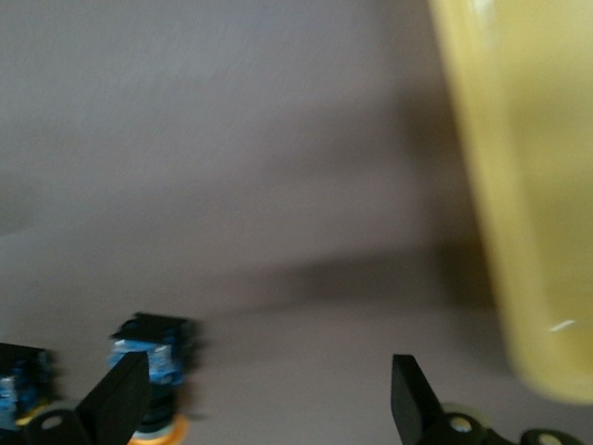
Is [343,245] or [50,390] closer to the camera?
[343,245]

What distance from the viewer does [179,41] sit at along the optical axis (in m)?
0.198

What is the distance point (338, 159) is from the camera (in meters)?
0.206

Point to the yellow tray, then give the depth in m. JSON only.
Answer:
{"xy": [534, 169], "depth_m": 0.195}

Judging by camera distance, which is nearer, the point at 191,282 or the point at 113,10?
the point at 113,10

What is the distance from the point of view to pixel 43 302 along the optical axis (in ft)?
0.836

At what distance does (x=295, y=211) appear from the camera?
21.7 cm

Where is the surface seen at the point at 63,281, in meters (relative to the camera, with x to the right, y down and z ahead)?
(-0.139, 0.035, 0.248)

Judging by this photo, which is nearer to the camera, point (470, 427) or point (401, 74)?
point (470, 427)

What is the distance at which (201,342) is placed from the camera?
25.1 cm

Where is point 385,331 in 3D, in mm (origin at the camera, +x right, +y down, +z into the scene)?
(50, 61, 233)

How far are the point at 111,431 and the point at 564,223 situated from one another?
0.211m

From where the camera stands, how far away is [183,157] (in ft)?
0.706

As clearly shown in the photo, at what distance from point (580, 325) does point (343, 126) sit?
16.2 centimetres

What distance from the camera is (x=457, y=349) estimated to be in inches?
9.10

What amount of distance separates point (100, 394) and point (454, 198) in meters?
0.171

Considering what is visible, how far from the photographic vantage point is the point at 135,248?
236 millimetres

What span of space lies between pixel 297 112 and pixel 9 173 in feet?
0.542
